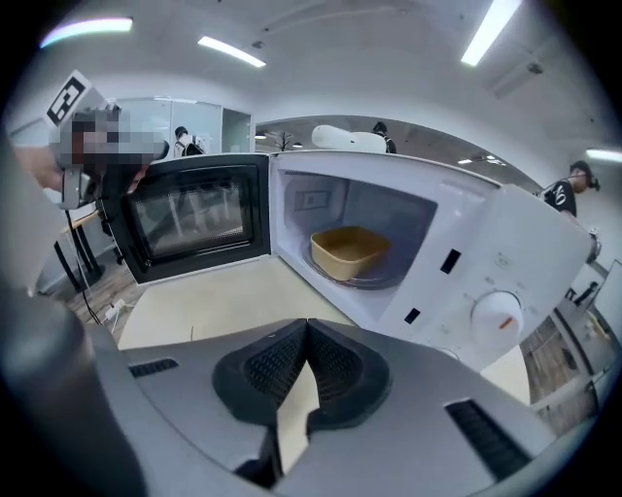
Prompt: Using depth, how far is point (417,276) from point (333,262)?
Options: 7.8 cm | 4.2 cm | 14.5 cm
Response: 14.5 cm

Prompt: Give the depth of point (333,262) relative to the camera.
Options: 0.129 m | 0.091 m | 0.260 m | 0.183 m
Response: 0.260 m

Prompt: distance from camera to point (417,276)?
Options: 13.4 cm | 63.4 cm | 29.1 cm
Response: 13.4 cm

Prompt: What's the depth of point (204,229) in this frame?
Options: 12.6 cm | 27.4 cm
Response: 27.4 cm

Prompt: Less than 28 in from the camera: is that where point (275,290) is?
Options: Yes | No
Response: Yes

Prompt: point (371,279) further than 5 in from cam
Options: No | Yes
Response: Yes

